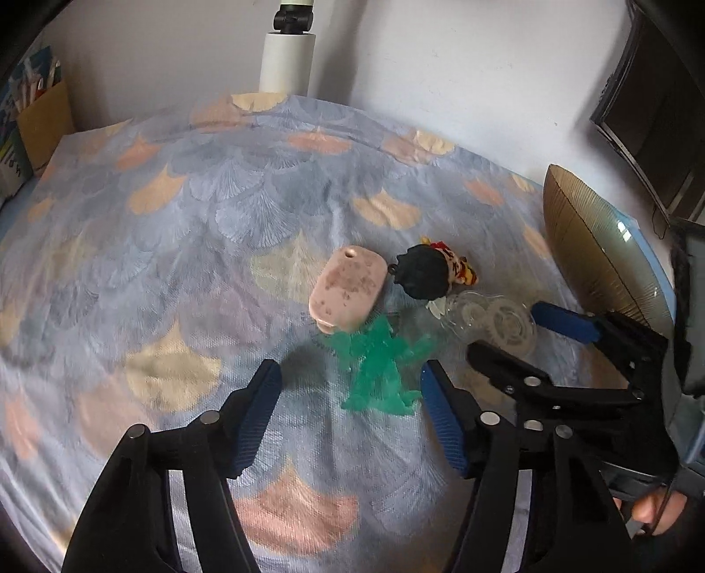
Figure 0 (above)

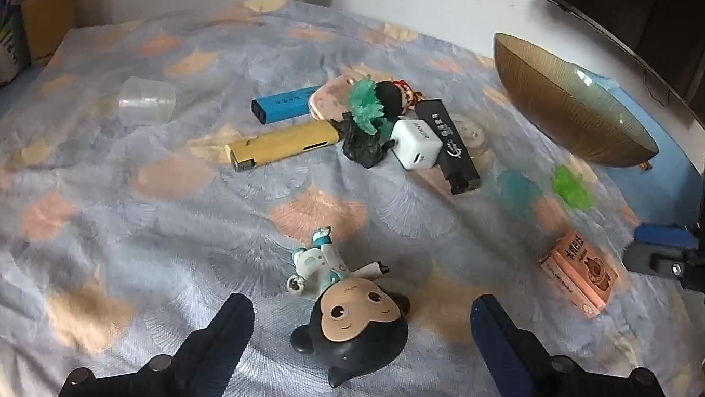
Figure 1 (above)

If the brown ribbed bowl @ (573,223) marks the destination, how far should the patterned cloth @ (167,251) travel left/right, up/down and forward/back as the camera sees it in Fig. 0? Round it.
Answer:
29 cm right, then 3 cm up, then 2 cm forward
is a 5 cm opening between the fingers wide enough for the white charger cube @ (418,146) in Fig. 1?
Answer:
Yes
